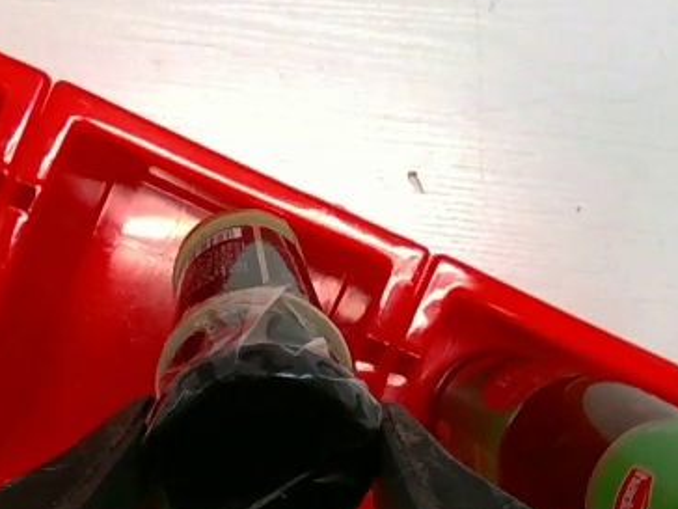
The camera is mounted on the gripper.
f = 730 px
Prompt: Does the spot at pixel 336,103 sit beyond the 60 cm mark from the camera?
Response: no

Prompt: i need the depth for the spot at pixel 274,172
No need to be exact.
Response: 29 cm

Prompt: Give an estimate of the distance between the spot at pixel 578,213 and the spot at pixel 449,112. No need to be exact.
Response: 7 cm

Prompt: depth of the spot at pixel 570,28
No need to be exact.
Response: 31 cm

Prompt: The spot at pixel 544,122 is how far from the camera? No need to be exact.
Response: 31 cm

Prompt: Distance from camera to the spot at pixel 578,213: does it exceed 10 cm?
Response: yes

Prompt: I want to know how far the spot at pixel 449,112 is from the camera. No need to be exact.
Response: 30 cm

